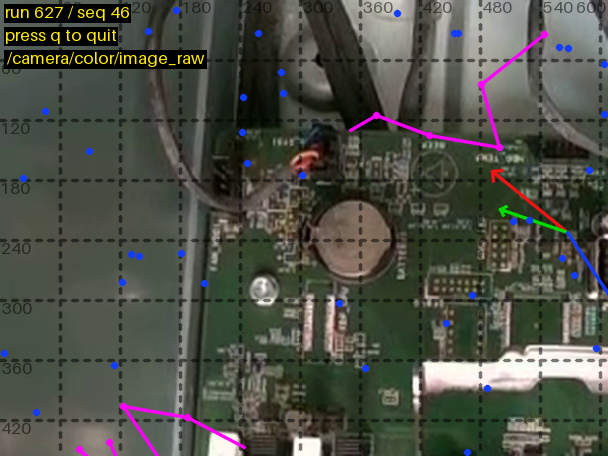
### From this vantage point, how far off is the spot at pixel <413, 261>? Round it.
Roughly 0.21 m.

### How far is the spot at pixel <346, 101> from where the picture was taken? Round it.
Roughly 0.23 m.

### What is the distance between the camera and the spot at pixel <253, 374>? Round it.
Roughly 0.22 m.

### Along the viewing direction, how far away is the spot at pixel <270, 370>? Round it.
Roughly 0.22 m.

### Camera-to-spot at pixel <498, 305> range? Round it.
Roughly 0.21 m.

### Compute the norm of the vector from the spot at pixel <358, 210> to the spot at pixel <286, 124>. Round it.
Roughly 0.04 m.

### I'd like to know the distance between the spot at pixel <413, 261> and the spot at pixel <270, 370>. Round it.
Roughly 0.05 m.

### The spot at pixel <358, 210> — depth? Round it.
Roughly 0.21 m.

